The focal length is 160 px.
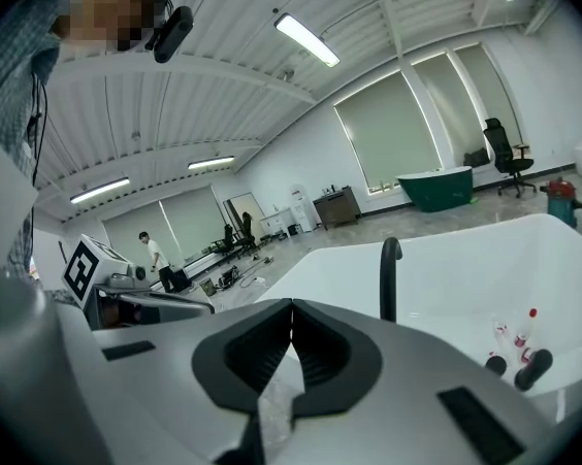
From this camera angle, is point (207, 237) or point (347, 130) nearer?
point (347, 130)

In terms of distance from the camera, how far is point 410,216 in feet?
7.76

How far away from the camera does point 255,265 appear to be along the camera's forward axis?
329.0cm

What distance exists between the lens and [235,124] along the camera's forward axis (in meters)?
2.74

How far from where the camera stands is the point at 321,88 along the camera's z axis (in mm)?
2422

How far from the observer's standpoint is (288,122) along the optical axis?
10.515 feet

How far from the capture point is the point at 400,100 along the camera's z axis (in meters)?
1.96

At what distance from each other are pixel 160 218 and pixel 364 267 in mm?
5249

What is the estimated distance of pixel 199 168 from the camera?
4.06 meters

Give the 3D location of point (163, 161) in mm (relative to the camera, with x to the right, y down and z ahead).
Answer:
(-2905, -1554, 2698)

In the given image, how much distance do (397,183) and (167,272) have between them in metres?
5.78

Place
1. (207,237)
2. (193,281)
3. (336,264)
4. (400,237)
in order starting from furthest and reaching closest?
(207,237) > (193,281) > (400,237) > (336,264)

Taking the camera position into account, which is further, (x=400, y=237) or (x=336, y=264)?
(x=400, y=237)

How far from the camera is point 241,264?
3.72 meters

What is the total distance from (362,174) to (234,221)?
4.01 metres

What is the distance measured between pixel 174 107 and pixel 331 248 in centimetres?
279.8

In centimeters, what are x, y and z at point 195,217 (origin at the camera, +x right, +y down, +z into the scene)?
(-306.7, -45.5, 450.3)

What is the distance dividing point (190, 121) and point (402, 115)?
393.8 centimetres

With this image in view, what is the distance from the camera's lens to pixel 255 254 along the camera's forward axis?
12.839ft

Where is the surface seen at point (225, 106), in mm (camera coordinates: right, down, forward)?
(-1146, -2153, 2059)

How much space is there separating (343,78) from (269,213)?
4344 mm

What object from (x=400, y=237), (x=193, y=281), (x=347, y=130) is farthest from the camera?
(x=193, y=281)

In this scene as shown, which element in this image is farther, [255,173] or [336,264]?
[255,173]
